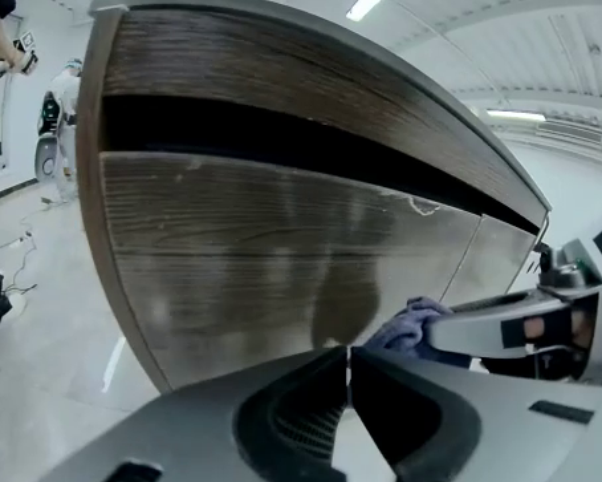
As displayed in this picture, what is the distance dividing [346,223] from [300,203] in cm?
4.0

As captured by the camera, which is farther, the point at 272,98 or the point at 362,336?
the point at 362,336

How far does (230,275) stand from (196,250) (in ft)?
0.095

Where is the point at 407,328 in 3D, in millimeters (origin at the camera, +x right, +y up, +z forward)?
(79, -67, 130)

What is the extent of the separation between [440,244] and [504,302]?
9.6cm

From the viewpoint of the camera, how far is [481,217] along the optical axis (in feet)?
0.656

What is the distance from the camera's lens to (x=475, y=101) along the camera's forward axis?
251.4 centimetres

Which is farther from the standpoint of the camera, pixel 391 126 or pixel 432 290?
pixel 432 290

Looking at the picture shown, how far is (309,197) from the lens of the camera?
0.437 feet

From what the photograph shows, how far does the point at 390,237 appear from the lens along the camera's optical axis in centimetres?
16.7

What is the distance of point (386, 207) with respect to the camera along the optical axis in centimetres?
15.3

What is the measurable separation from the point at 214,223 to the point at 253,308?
0.249 feet

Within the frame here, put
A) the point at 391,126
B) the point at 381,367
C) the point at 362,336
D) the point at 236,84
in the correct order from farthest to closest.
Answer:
the point at 362,336
the point at 391,126
the point at 236,84
the point at 381,367

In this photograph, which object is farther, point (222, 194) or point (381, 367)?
point (222, 194)

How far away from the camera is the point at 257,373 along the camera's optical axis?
0.234 ft

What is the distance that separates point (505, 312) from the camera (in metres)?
0.080

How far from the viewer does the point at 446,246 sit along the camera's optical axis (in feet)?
0.651

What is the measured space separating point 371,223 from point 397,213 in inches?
1.04

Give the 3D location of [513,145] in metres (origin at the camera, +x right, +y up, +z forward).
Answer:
(4.508, 2.258, 2.679)

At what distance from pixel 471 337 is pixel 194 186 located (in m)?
0.198

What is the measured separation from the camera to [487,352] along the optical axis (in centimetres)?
8.4

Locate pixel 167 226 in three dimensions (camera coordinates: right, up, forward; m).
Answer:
(-0.082, 0.009, 0.117)

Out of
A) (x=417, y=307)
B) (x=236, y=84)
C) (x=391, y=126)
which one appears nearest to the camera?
(x=236, y=84)
